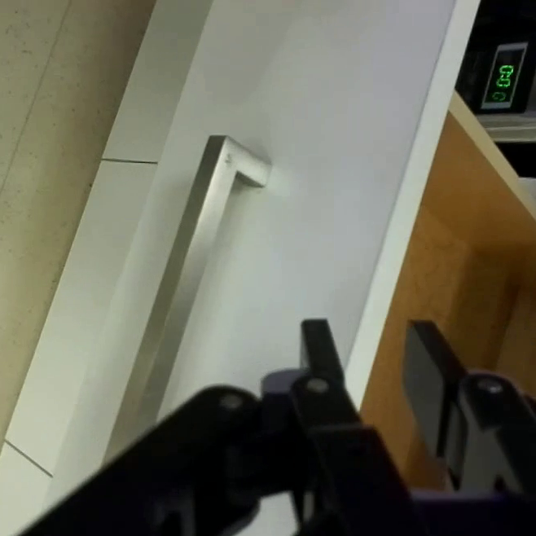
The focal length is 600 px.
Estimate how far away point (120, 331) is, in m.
0.317
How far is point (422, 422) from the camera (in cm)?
15.1
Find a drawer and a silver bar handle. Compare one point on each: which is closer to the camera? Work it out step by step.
Drawer: at (69, 339), depth ~ 91.1 cm
Silver bar handle: at (228, 160), depth ~ 26.4 cm
Depths: 26.4 < 91.1
Closer: silver bar handle
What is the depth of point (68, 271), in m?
0.940
